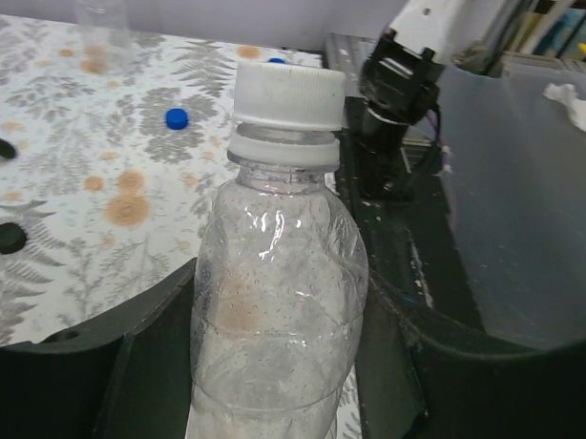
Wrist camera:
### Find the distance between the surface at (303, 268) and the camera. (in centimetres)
Somewhere near 10.0 centimetres.

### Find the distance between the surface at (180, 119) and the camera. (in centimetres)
Somewhere near 48.1 centimetres.

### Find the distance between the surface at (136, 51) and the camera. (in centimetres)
Somewhere near 57.7 centimetres.

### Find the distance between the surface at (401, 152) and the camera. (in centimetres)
Somewhere near 52.7 centimetres.

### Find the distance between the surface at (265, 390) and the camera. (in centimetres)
Somewhere near 10.3 centimetres.

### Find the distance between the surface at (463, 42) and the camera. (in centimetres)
Somewhere near 70.5 centimetres.

